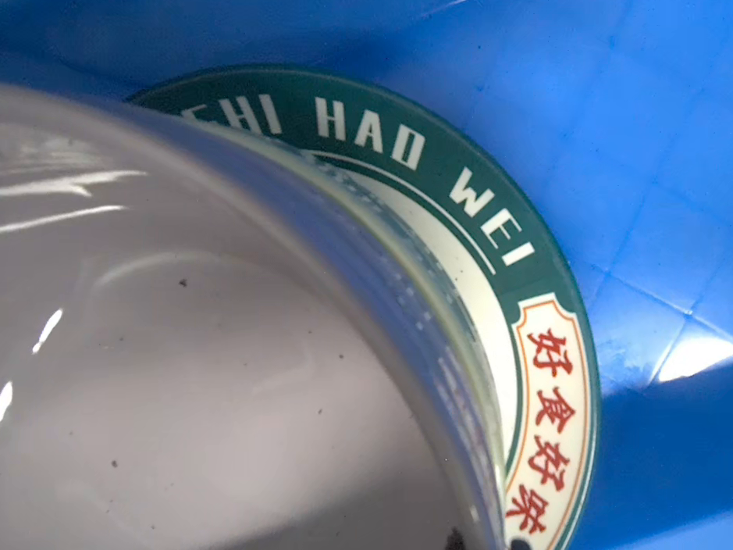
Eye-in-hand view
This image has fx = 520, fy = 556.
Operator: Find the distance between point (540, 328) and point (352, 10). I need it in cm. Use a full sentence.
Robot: Point (540, 328) and point (352, 10) are 11.1 cm apart.
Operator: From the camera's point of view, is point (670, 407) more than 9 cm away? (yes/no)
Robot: Yes
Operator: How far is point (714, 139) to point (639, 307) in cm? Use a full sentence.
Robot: The vector from point (714, 139) to point (639, 307) has a length of 6.5 cm.
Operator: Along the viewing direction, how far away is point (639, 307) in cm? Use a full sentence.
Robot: Measured from the camera, point (639, 307) is 18.6 cm away.
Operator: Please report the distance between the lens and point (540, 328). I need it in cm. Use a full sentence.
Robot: Point (540, 328) is at a depth of 16.1 cm.
